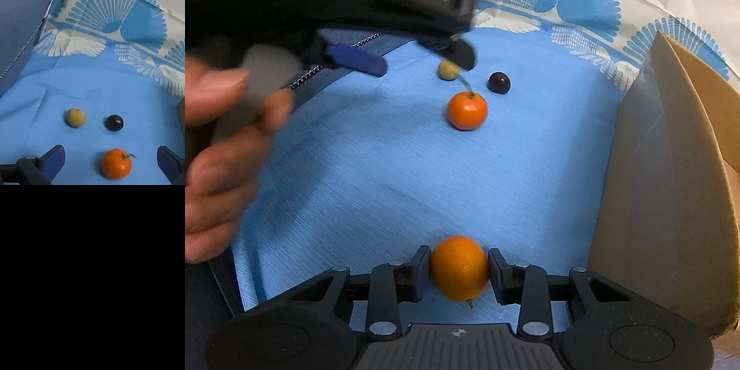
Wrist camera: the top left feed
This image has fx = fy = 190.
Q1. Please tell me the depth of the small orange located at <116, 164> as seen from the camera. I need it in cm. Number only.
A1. 20.7

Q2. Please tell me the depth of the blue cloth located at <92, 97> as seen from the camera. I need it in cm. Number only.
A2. 31.5

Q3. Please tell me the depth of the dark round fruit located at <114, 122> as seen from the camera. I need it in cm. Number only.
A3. 27.6

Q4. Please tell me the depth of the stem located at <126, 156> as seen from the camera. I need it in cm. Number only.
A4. 21.7

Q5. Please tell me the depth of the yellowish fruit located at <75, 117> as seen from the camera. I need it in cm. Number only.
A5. 24.8

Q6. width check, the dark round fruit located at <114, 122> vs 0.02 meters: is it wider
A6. Yep.

